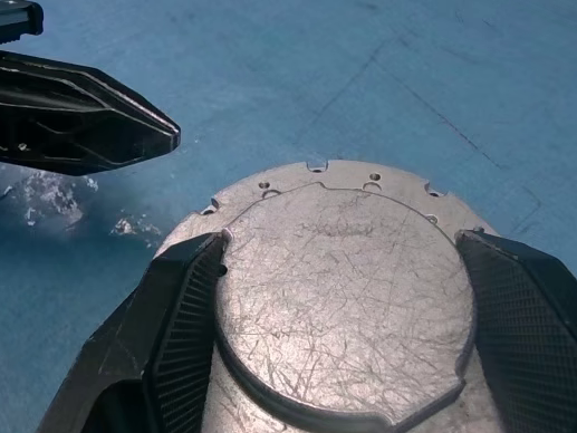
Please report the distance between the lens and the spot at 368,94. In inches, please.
8.3 in

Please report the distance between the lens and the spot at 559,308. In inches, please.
2.7 in

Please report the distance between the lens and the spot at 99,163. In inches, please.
5.0 in

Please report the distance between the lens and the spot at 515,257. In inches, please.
3.2 in

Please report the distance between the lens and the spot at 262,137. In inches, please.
7.6 in

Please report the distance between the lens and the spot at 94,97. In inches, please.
4.6 in

